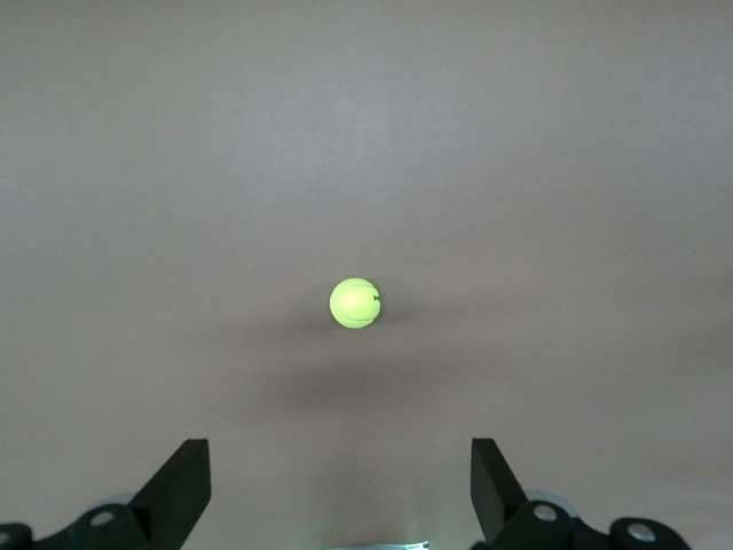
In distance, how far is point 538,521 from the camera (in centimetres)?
10.0

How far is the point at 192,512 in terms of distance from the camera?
137 mm

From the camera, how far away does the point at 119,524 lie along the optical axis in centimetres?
10.0

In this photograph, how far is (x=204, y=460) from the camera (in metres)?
0.146

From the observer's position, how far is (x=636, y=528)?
95 mm

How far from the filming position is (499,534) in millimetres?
95
